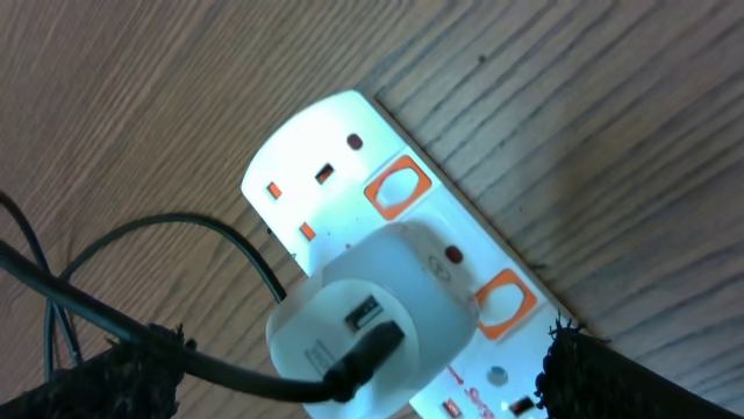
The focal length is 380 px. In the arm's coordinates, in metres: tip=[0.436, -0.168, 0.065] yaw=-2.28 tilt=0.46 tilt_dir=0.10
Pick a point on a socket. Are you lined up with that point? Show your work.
Socket: pixel (314, 175)
Going straight down, the gripper lands at: (367, 346)
Error right in the picture ≈ -0.041 m
Error up in the picture ≈ 0.041 m
Picture right, in the arm's axes = (cos(yaw), sin(yaw)) = (cos(-2.28), sin(-2.28)) = (-0.651, -0.759)
Picture up, in the arm's axes = (-sin(yaw), cos(yaw)) = (0.759, -0.651)
Move = error right × picture right + error up × picture up = -0.041 × (-0.651, -0.759) + 0.041 × (0.759, -0.651) = (0.058, 0.004) m
Target = tip + move = (0.436, -0.168) + (0.058, 0.004) = (0.494, -0.164) m
Length of the move = √(0.058² + 0.004²) = 0.058 m
Lined up (within 0.02 m)? 0.058 ≥ 0.02, so no
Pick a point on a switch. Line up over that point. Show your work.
Switch: pixel (509, 305)
Going straight down, the gripper lands at: (367, 346)
Error right in the picture ≈ 0.034 m
Error up in the picture ≈ -0.003 m
Picture right, in the arm's axes = (cos(yaw), sin(yaw)) = (cos(-2.28), sin(-2.28)) = (-0.651, -0.759)
Picture up, in the arm's axes = (-sin(yaw), cos(yaw)) = (0.759, -0.651)
Move = error right × picture right + error up × picture up = 0.034 × (-0.651, -0.759) + (-0.003) × (0.759, -0.651) = (-0.024, -0.024) m
Target = tip + move = (0.436, -0.168) + (-0.024, -0.024) = (0.412, -0.192) m
Length of the move = √((-0.024)² + (-0.024)²) = 0.034 m
Lined up already (within 0.02 m)? 0.034 ≥ 0.02, so no
